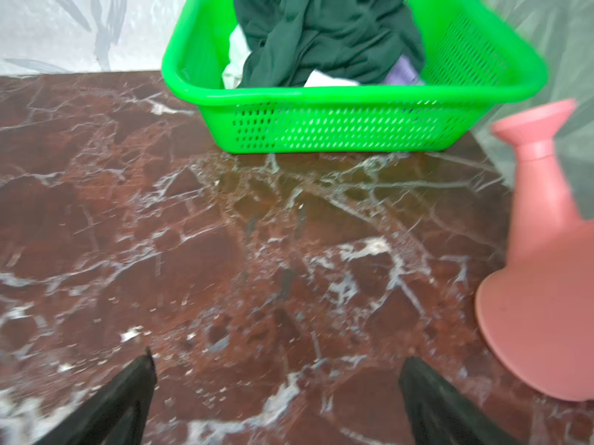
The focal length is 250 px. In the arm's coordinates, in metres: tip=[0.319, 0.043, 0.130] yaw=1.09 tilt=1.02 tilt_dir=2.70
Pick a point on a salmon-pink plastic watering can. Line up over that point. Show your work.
Salmon-pink plastic watering can: at (559, 308)
Going straight down, the gripper lands at: (282, 378)
Offset right in the picture ~ 0.185 m
Offset up in the picture ~ 0.034 m
Picture right, in the arm's axes = (cos(yaw), sin(yaw)) = (cos(1.09), sin(1.09)) = (0.462, 0.887)
Picture up, in the arm's axes = (-sin(yaw), cos(yaw)) = (-0.887, 0.462)
Move = offset right * picture right + offset up * picture up = 0.185 * (0.462, 0.887) + 0.034 * (-0.887, 0.462) = (0.055, 0.180) m
Goal = tip + move = (0.319, 0.043) + (0.055, 0.180) = (0.374, 0.223) m
Distance to move = sqrt(0.055**2 + 0.180**2) = 0.188 m
Already lined up (within 0.02 m)? 0.188 >= 0.02, so no
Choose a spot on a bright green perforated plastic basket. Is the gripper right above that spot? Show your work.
Bright green perforated plastic basket: at (351, 96)
Going straight down, the gripper lands at: (282, 378)
Offset right in the picture ~ 0.069 m
Offset up in the picture ~ 0.197 m
Picture right, in the arm's axes = (cos(yaw), sin(yaw)) = (cos(1.09), sin(1.09)) = (0.462, 0.887)
Picture up, in the arm's axes = (-sin(yaw), cos(yaw)) = (-0.887, 0.462)
Move = offset right * picture right + offset up * picture up = 0.069 * (0.462, 0.887) + 0.197 * (-0.887, 0.462) = (-0.143, 0.152) m
Goal = tip + move = (0.319, 0.043) + (-0.143, 0.152) = (0.176, 0.195) m
Distance to move = sqrt((-0.143)**2 + 0.152**2) = 0.209 m
Lined up (within 0.02 m)? 0.209 >= 0.02, so no
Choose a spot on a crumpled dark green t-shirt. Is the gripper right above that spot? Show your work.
Crumpled dark green t-shirt: at (325, 34)
Going straight down, the gripper lands at: (282, 378)
Offset right in the picture ~ 0.054 m
Offset up in the picture ~ 0.282 m
Picture right, in the arm's axes = (cos(yaw), sin(yaw)) = (cos(1.09), sin(1.09)) = (0.462, 0.887)
Picture up, in the arm's axes = (-sin(yaw), cos(yaw)) = (-0.887, 0.462)
Move = offset right * picture right + offset up * picture up = 0.054 * (0.462, 0.887) + 0.282 * (-0.887, 0.462) = (-0.225, 0.178) m
Goal = tip + move = (0.319, 0.043) + (-0.225, 0.178) = (0.094, 0.221) m
Distance to move = sqrt((-0.225)**2 + 0.178**2) = 0.287 m
Lined up (within 0.02 m)? 0.287 >= 0.02, so no
